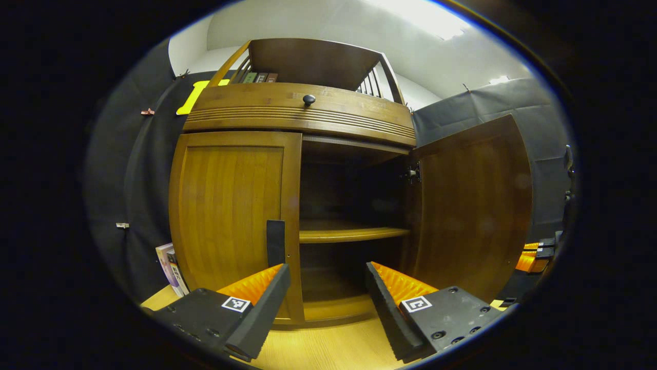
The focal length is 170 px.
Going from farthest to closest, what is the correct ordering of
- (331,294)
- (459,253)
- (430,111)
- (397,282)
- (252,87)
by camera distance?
1. (430,111)
2. (331,294)
3. (252,87)
4. (459,253)
5. (397,282)

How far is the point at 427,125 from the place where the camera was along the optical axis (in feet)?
3.447

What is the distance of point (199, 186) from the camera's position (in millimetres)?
250

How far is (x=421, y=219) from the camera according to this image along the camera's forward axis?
32.8cm

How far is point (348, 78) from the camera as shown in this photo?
671 mm

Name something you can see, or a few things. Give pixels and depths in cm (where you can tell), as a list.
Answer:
- wooden floor (328,349)
- round knob (308,99): 29.7 cm
- shelf (354,234): 33.3 cm

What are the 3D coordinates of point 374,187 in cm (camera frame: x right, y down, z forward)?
(16.5, 0.1, 55.3)

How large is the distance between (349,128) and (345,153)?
0.120m

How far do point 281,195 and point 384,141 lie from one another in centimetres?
26.6

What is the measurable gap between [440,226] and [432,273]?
128mm

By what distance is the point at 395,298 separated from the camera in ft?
0.252

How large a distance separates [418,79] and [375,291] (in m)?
2.533

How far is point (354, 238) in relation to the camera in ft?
1.045

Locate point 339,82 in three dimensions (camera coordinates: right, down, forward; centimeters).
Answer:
(6.5, -63.5, 70.8)

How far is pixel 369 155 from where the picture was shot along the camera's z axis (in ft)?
1.425

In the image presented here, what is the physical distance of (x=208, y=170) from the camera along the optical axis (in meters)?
0.258

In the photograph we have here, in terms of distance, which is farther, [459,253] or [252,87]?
[252,87]

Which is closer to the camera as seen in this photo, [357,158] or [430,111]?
[357,158]
